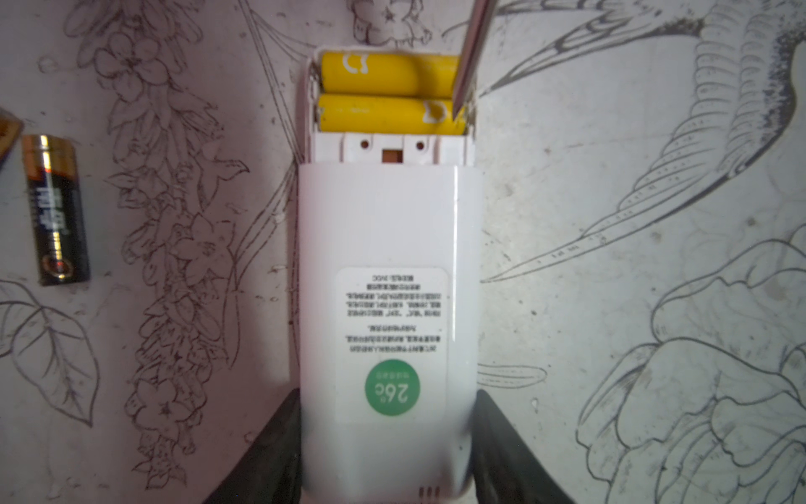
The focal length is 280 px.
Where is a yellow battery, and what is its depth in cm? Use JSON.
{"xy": [382, 74], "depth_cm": 8.0}
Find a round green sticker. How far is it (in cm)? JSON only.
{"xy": [393, 380], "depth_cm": 7.9}
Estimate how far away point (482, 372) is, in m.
0.10
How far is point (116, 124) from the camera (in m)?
0.09
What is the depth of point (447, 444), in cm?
8.1
